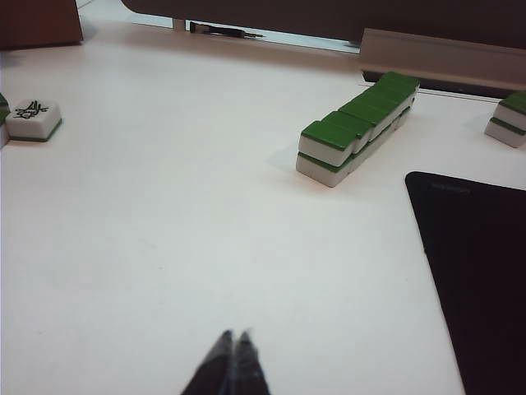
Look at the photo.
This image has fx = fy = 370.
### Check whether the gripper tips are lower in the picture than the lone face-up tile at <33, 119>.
yes

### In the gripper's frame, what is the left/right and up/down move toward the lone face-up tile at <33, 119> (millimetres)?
left by 209 mm / down by 23 mm

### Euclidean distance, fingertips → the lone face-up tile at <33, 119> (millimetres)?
340 mm

